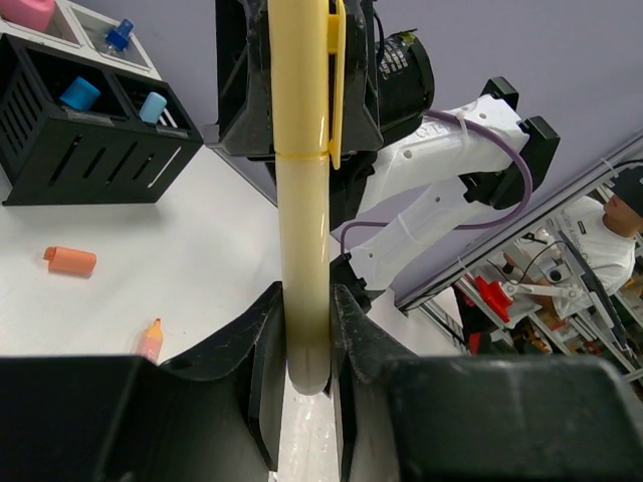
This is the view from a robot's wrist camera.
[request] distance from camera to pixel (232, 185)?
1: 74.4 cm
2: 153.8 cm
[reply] 1
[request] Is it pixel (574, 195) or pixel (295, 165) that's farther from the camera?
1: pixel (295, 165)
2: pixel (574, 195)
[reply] 2
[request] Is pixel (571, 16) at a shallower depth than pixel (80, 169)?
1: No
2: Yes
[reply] 1
